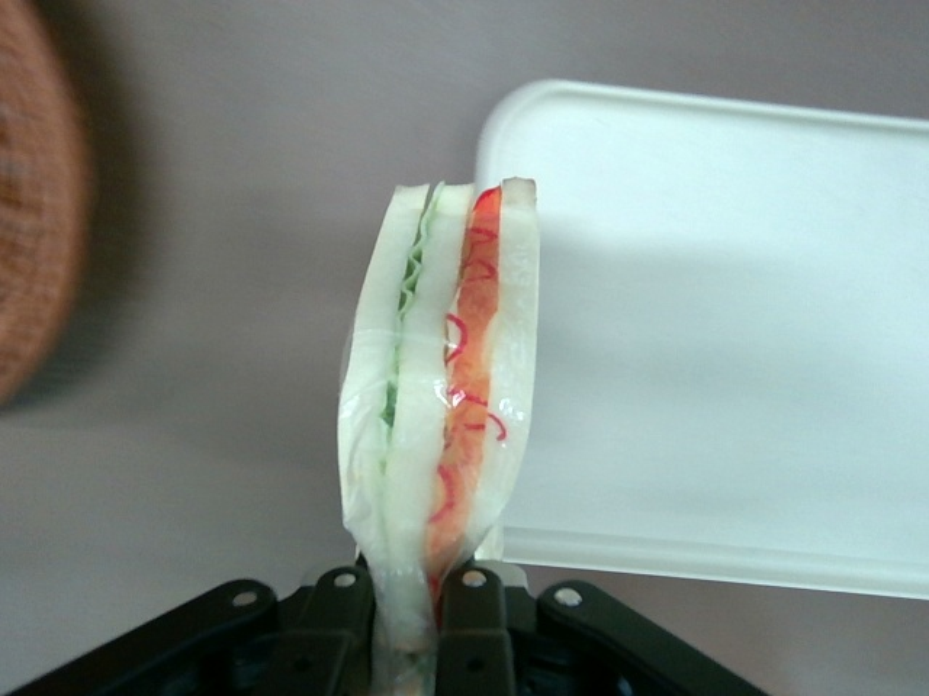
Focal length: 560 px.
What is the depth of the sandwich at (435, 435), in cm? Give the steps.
Physical size ≈ 4.1 cm
Opposite edges: (339, 428), (525, 443)
Apparent size = √((525 - 339)² + (443 - 428)²) = 187 px
Depth = focal length · physical size / apparent size = 560 · 4.1 / 187 = 12.3 cm
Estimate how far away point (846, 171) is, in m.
0.267
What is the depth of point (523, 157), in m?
0.268
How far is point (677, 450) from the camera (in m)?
0.323
